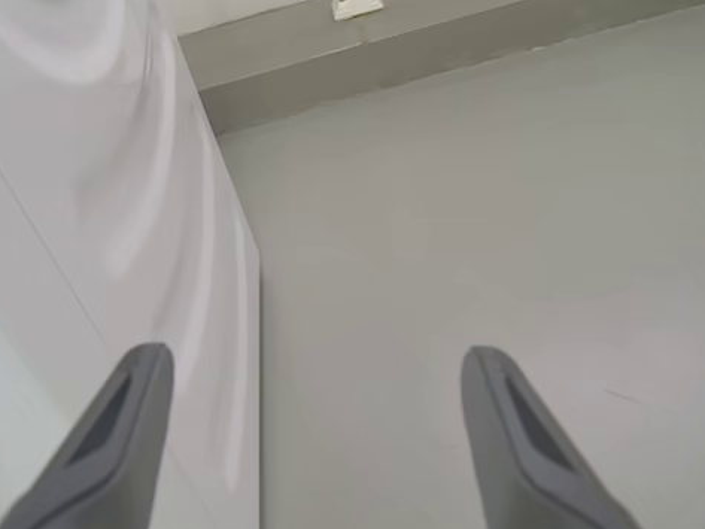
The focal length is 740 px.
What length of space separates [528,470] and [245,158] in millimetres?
983

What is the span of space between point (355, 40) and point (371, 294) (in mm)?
486

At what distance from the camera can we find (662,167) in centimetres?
78.8

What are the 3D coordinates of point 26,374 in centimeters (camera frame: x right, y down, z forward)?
(-12.9, 4.3, 27.6)

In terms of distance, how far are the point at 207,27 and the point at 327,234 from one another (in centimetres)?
58.8

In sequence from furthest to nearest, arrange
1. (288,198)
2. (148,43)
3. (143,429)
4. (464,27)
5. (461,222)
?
(464,27) → (288,198) → (461,222) → (148,43) → (143,429)

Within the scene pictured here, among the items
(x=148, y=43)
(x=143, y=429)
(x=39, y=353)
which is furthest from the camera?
(x=148, y=43)

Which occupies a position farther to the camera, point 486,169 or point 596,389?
point 486,169

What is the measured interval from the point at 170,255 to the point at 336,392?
0.756 feet

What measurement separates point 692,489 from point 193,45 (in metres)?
1.005

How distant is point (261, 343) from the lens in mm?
717

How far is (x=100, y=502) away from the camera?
75 mm

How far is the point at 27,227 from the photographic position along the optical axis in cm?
29.2

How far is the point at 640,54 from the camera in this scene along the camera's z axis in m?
0.991

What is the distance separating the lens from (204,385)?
47.9cm

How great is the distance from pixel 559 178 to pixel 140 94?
0.488 metres

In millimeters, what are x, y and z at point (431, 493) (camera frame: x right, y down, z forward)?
(57, 171, 540)

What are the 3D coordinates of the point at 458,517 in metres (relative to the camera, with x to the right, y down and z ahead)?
(0.074, 0.181, 0.519)

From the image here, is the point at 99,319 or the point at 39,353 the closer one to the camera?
the point at 39,353

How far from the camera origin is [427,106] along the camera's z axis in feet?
3.366

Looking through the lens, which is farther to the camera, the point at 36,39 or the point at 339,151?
the point at 339,151

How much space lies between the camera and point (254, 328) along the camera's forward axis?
2.271 feet

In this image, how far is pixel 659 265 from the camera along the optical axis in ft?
2.212
